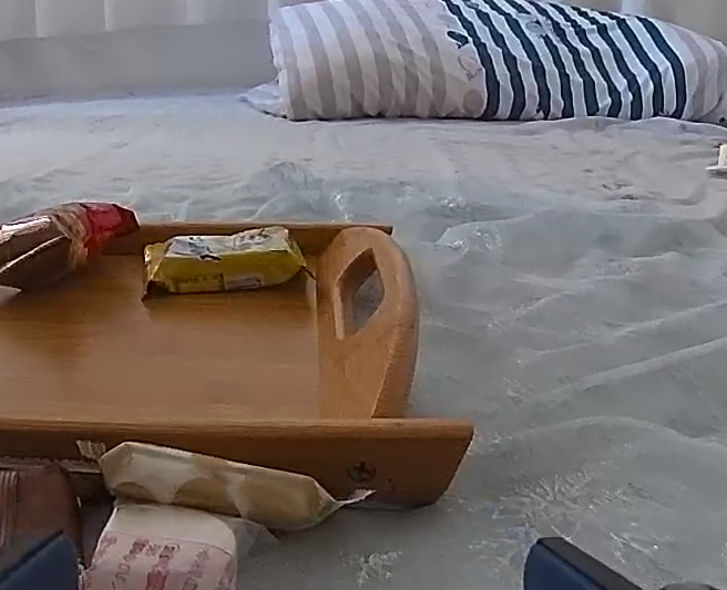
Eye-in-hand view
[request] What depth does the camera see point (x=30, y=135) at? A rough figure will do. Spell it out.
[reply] one hundred seven centimetres
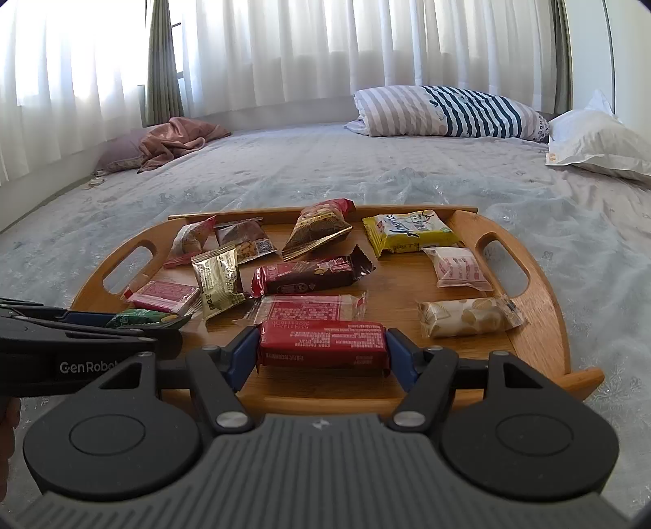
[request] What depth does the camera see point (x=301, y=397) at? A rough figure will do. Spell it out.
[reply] thirteen centimetres
